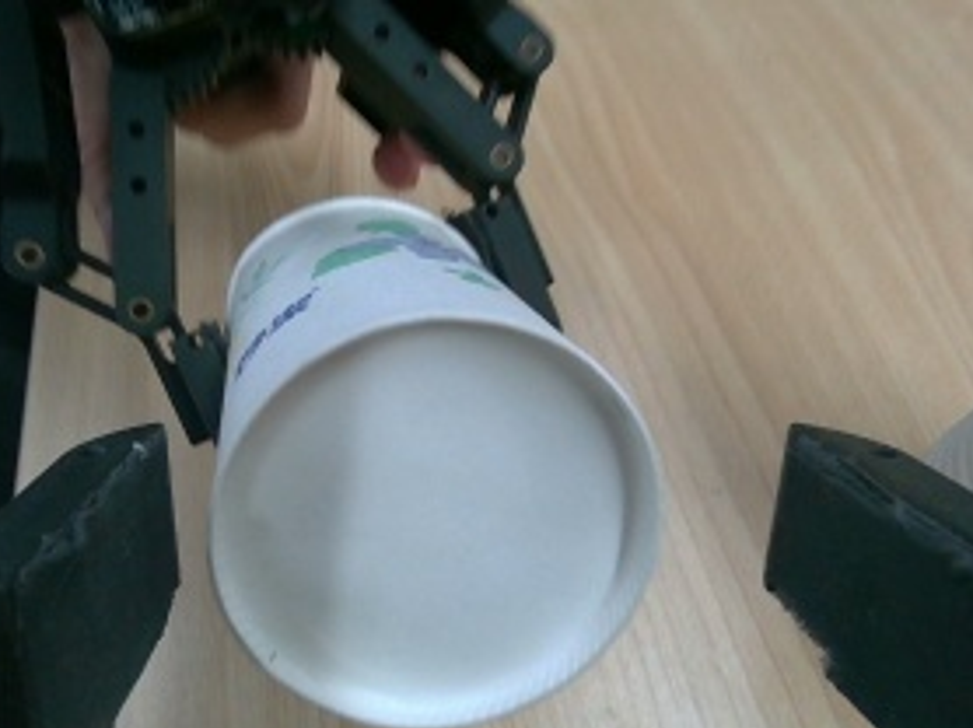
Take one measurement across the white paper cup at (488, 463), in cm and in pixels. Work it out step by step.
True size ~ 5.2 cm
Opposite edges: (218, 463), (656, 463)
Size in pixels = 656 - 218 = 438 px
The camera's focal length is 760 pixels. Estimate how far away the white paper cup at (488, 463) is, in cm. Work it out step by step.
Distance from the camera = focal length * true size / size in pixels = 760 * 5.2 / 438 = 9.0 cm
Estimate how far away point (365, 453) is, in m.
0.090
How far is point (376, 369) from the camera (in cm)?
8.7
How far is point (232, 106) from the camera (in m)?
0.196
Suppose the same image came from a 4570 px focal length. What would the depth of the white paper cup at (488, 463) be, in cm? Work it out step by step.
Distance from the camera = focal length * true size / size in pixels = 4570 * 5.2 / 438 = 54.3 cm
